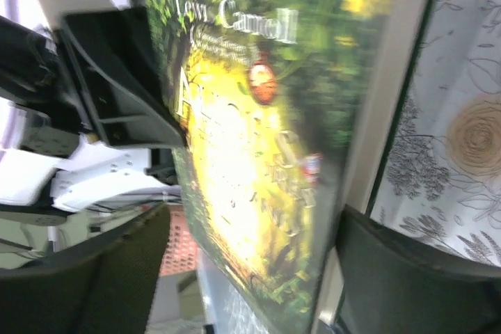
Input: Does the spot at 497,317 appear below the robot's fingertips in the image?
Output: yes
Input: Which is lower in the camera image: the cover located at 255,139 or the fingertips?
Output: the fingertips
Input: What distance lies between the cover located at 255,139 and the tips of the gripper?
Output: 34 mm
